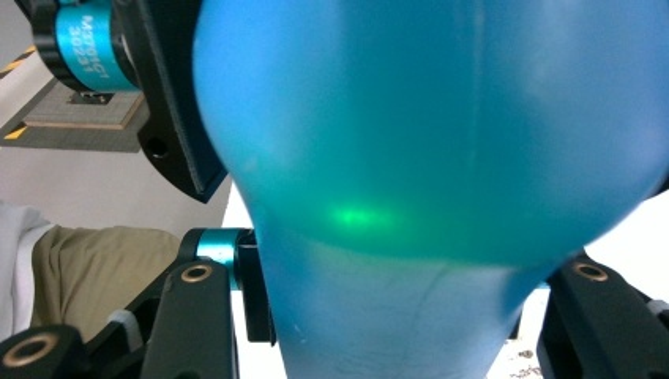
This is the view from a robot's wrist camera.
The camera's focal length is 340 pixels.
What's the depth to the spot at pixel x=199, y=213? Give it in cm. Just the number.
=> 107.8
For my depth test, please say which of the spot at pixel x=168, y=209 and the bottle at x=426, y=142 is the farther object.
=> spot at pixel x=168, y=209
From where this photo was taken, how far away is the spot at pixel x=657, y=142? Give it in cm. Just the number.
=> 4.4
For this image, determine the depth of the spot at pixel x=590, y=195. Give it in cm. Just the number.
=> 4.6
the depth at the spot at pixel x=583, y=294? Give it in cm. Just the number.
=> 6.3
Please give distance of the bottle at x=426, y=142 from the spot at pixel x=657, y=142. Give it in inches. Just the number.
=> 1.2
